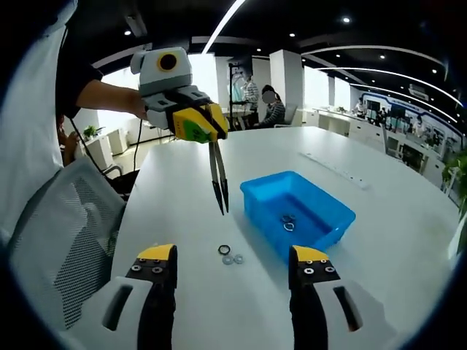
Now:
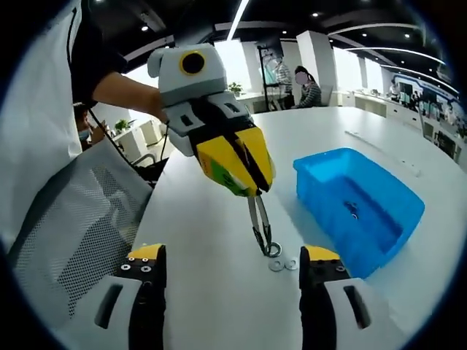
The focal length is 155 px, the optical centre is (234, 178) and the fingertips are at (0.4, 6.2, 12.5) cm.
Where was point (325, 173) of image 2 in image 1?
[268, 192]
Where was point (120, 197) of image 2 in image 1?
[90, 209]
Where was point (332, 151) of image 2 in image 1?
[275, 174]
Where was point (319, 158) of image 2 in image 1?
[263, 181]
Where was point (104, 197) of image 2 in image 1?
[82, 207]
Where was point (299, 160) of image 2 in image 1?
[245, 183]
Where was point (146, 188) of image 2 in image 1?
[119, 201]
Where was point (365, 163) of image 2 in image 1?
[304, 183]
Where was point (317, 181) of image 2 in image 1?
[258, 200]
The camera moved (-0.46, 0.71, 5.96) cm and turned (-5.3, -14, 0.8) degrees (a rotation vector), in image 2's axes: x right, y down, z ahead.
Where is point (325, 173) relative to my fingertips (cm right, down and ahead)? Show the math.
Match in image 1: (268, 192)
Lens distortion: too large to triangulate
Depth ≈ 20.8 cm
Right of the camera ≈ 14.0 cm
Down from the camera ≈ -0.8 cm
Offset = (right, down, depth) - fingertips = (14.0, -0.8, 20.8) - (0.4, 6.2, 12.5) = (13.6, -7.0, 8.3) cm
Would the fingertips close on that exact spot? no
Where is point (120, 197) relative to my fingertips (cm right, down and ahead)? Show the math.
Match in image 1: (90, 209)
Lens distortion: too large to triangulate
Depth ≈ 23.1 cm
Right of the camera ≈ -21.6 cm
Down from the camera ≈ 3.7 cm
Offset = (right, down, depth) - fingertips = (-21.6, 3.7, 23.1) - (0.4, 6.2, 12.5) = (-22.0, -2.5, 10.6) cm
Would the fingertips close on that exact spot? no
